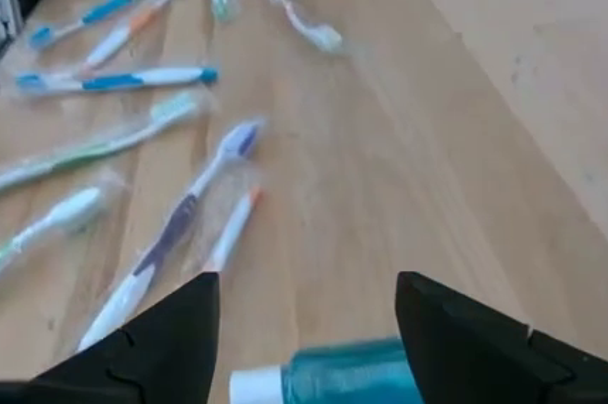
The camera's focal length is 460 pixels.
Is the mouthwash bottle located at [338, 394] less than 200 mm from the gripper's fingertips?
A: No
B: Yes
B
What's the straight-line gap from fingertip to the white cap?
A: 36 mm
B: 76 mm
C: 17 mm
D: 161 mm
B
